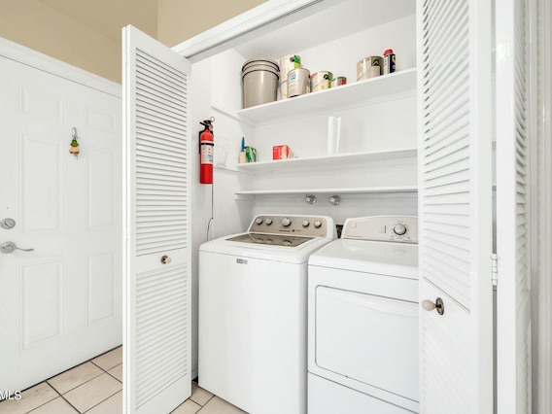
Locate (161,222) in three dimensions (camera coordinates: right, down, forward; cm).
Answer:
(-66, 9, 138)

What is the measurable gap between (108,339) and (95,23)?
263 centimetres

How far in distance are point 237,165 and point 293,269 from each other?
122 centimetres

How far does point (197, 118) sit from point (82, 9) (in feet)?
3.86

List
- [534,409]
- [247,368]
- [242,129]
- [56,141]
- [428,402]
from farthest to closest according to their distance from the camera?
[242,129] > [56,141] > [247,368] > [428,402] > [534,409]

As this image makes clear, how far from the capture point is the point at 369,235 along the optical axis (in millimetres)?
1759

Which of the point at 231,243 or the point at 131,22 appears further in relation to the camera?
the point at 131,22

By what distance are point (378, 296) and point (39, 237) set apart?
2.23 metres

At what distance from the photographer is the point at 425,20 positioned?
3.00ft

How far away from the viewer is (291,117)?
229 centimetres

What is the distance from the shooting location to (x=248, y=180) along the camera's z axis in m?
2.42

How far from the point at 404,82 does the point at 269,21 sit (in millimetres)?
999

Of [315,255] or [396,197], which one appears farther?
[396,197]

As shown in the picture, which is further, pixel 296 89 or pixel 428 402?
pixel 296 89

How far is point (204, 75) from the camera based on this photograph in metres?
1.87

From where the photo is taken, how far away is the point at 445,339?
780mm

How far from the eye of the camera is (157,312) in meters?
1.37

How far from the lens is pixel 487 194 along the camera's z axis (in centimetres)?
60

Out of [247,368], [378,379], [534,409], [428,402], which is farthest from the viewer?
[247,368]

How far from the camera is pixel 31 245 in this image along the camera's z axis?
162cm

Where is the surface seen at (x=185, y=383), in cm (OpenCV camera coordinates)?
(-59, 114, 155)

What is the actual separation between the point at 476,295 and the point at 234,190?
1.85 metres

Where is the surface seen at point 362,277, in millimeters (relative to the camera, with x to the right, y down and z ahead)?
(403, 334, 1185)
